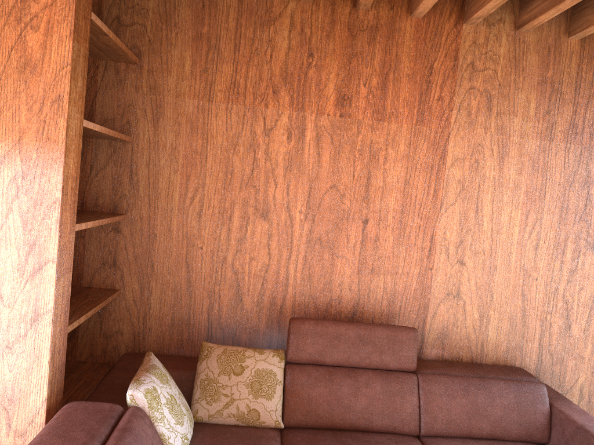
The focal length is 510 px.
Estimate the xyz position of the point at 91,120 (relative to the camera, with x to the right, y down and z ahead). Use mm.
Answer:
(-1041, -509, 2501)

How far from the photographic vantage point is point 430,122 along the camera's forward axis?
2634mm

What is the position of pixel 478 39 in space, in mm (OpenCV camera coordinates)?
(883, -950, 2620)

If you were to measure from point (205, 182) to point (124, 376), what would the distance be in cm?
98

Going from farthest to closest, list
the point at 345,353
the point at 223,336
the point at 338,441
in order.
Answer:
1. the point at 223,336
2. the point at 345,353
3. the point at 338,441

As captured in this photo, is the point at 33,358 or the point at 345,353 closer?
the point at 33,358

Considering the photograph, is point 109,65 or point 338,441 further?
point 109,65

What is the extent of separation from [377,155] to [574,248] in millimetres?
1179

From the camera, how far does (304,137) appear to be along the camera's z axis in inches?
102

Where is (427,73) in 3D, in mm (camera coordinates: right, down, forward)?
(622, -774, 2613)

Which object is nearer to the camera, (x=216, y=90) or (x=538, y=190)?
(x=216, y=90)

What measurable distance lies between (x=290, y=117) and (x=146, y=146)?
72 centimetres

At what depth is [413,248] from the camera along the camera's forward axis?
267 centimetres

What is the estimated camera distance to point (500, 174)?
8.80ft

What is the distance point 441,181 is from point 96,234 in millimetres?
1759

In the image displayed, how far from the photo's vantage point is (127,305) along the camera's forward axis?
2580 millimetres

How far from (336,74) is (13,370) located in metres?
1.89

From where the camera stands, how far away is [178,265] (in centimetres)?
258

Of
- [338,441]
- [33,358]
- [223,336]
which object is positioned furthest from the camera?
[223,336]

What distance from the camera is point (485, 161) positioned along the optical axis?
2670 mm

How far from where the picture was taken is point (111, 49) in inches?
88.4

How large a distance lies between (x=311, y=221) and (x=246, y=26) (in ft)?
3.33

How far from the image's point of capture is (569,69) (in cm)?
267
